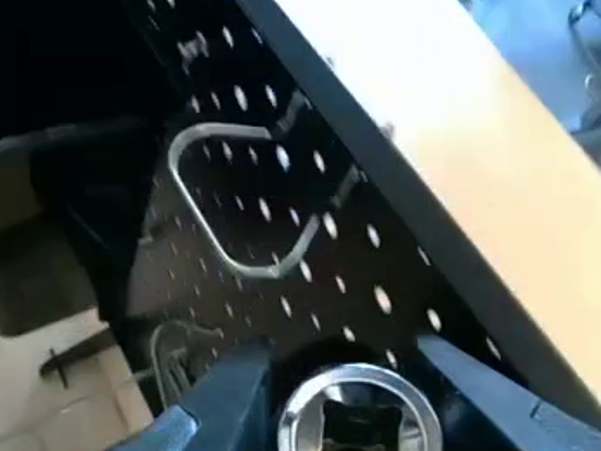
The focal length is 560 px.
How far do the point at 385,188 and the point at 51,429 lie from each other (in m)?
0.45

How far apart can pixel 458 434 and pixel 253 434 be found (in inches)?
1.11

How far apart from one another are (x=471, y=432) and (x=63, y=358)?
48.5 centimetres

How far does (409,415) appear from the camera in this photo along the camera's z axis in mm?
78

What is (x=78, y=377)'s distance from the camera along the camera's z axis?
1.596ft

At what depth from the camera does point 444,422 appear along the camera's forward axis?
0.08m

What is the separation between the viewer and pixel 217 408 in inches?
2.81

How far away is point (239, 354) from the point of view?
0.310ft

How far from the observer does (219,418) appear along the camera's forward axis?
69 mm

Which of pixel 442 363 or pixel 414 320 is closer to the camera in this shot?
pixel 442 363

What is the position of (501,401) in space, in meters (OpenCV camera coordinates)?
(0.027, 0.023, 0.073)

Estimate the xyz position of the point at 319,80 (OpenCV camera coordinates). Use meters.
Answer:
(0.004, -0.032, 0.127)

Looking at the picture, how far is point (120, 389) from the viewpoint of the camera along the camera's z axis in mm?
491

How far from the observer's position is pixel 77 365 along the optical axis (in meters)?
0.49

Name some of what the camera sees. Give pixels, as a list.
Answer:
- wire hook (198, 215)

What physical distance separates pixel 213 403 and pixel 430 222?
57 mm
